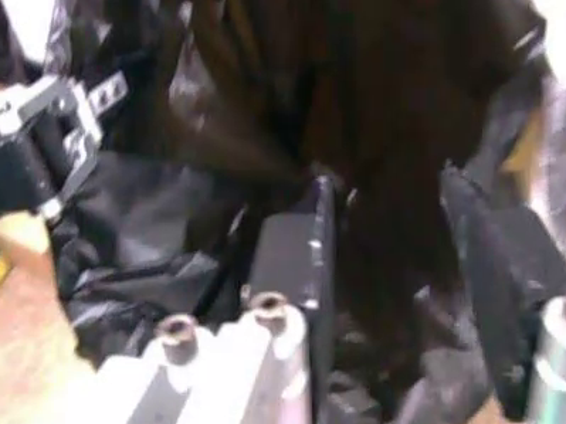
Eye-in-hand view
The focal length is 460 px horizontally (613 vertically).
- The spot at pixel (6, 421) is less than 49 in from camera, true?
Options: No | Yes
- Yes
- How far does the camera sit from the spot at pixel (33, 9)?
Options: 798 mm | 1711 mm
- 798 mm
